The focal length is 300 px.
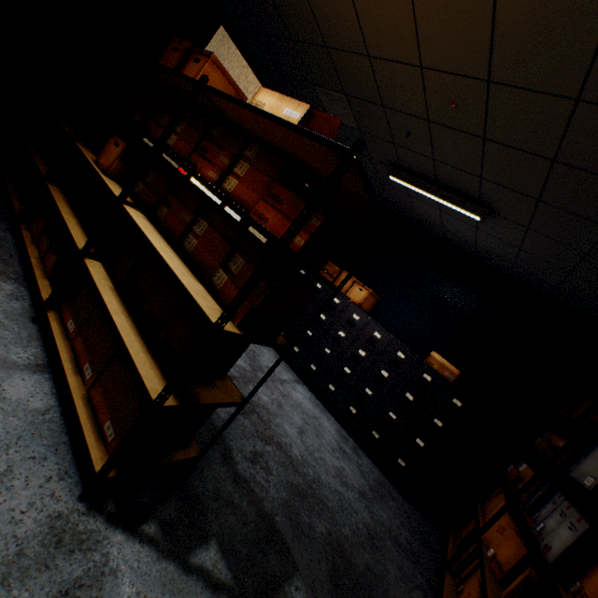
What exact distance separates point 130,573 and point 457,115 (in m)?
3.28

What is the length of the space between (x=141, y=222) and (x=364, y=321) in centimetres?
311

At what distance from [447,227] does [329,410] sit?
298 centimetres

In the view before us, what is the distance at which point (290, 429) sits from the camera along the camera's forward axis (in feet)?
9.66

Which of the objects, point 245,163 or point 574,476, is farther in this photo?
point 574,476

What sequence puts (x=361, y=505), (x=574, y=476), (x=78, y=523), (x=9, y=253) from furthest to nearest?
(x=361, y=505), (x=9, y=253), (x=574, y=476), (x=78, y=523)

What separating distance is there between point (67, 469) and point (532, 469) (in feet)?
12.5

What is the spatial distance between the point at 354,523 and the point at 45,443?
2211mm

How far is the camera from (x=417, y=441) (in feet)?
11.4

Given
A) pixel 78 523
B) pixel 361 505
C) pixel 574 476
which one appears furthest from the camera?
pixel 361 505

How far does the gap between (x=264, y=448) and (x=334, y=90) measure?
11.6 ft

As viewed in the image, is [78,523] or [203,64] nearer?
[78,523]

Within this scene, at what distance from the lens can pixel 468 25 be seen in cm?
167

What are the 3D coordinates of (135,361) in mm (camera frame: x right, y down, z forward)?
(-743, 282, 1355)

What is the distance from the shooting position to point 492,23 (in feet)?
5.16

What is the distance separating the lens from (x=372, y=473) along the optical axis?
3.37m

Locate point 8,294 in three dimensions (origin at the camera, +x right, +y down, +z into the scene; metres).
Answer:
(-1.88, -0.03, 1.94)

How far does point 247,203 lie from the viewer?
1.68 meters

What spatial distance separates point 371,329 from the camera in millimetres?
4055

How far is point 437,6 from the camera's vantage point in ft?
5.55

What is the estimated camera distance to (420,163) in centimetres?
319

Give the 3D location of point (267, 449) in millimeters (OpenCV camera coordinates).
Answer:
(-253, 1221, 2420)

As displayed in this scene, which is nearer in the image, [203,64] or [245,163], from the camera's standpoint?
[245,163]
